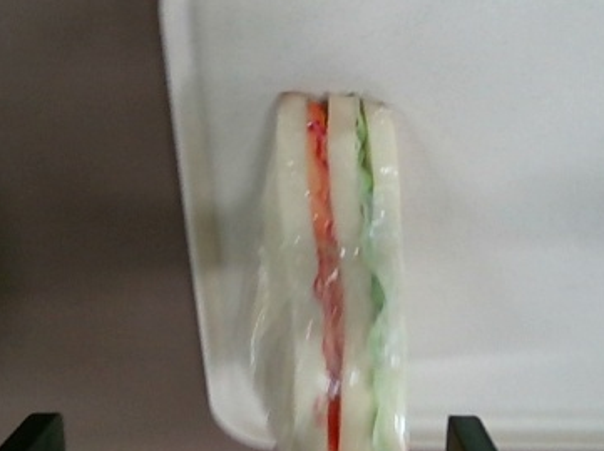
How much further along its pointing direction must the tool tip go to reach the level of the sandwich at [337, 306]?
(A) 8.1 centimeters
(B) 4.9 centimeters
A
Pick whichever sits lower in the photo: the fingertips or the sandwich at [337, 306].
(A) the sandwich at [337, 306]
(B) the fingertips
B
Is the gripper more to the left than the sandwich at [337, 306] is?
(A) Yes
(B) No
A
